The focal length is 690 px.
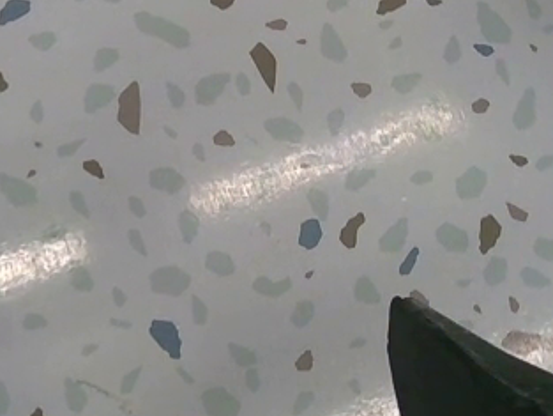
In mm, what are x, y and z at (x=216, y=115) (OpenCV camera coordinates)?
(-32, -48, 356)

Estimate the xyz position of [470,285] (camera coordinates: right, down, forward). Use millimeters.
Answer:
(101, 40, 368)

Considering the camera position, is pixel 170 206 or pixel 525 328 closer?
pixel 170 206

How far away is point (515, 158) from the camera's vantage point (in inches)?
14.95

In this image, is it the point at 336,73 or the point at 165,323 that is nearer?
the point at 165,323

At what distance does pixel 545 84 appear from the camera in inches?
15.26

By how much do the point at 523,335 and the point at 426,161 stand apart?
103mm

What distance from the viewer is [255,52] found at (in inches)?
14.28

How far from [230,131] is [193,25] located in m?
0.060

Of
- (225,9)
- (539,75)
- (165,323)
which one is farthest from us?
(539,75)

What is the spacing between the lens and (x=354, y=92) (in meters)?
0.369

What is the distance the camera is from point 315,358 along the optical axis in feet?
1.150

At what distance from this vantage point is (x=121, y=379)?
0.334m

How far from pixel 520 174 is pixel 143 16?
217mm

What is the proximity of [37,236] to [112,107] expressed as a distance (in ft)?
0.246

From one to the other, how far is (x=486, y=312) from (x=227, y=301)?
13.6cm

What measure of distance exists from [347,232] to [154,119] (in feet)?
0.377

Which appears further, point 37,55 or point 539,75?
point 539,75

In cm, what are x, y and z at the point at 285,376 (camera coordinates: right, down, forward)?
(0.4, 8.4, 34.7)

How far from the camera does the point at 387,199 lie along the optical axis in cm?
36.6

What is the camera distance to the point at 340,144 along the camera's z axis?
365 mm

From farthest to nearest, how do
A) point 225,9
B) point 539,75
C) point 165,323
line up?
point 539,75 → point 225,9 → point 165,323

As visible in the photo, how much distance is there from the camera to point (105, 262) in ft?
1.111
